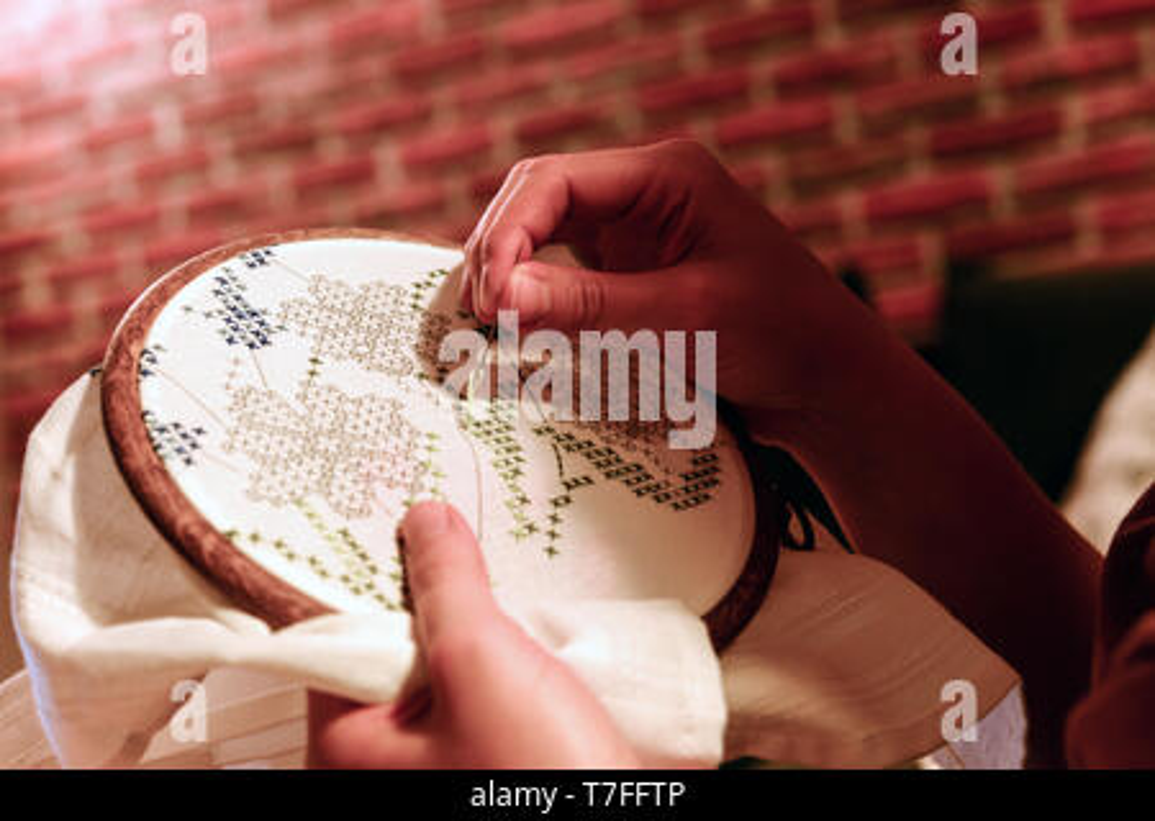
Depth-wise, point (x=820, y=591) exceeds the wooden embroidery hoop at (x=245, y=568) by seventy-six millimetres.
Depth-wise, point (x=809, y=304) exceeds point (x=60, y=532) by one hundred fifty millimetres.
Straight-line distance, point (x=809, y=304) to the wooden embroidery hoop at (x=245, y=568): two hundred ninety-five millimetres.
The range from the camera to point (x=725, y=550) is five hundred sixty-one millimetres.
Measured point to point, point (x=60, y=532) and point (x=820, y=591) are two hundred eighty-seven millimetres apart.
